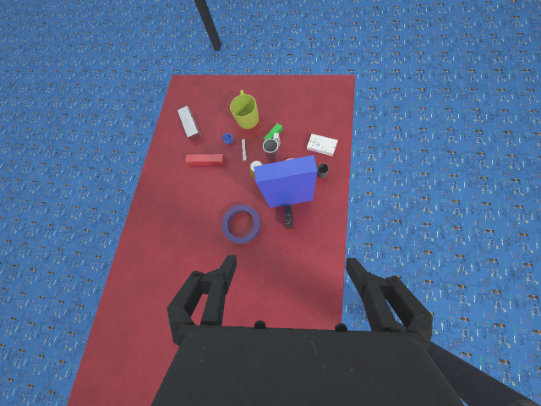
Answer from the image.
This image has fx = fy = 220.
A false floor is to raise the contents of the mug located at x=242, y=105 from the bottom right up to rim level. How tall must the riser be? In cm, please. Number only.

6

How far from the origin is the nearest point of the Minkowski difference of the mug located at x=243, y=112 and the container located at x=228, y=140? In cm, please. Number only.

4

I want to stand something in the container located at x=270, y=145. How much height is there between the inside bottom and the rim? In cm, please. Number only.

5

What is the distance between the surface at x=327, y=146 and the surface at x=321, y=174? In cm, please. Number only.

10

